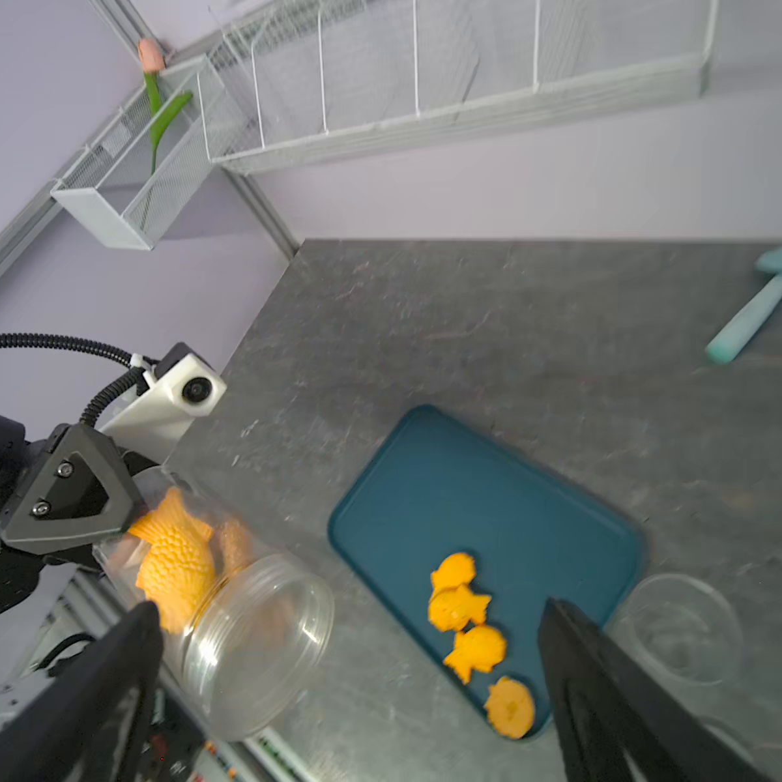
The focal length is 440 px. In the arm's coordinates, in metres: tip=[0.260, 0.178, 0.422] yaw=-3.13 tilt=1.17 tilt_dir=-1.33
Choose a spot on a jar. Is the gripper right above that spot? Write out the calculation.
Jar: at (240, 601)
Going straight down, the gripper lands at: (565, 714)
Gap right in the picture ~ -0.080 m
Gap up in the picture ~ 0.023 m
Picture right, in the arm's axes = (cos(yaw), sin(yaw)) = (cos(-3.13), sin(-3.13)) = (-1.000, -0.012)
Picture up, in the arm's axes = (-sin(yaw), cos(yaw)) = (0.012, -1.000)
Move = gap right * picture right + gap up * picture up = -0.080 * (-1.000, -0.012) + 0.023 * (0.012, -1.000) = (0.080, -0.022) m
Target = tip + move = (0.260, 0.178) + (0.080, -0.022) = (0.340, 0.156) m
Length of the move = sqrt(0.080**2 + (-0.022)**2) = 0.083 m
Lined up (within 0.02 m)? 0.083 >= 0.02, so no
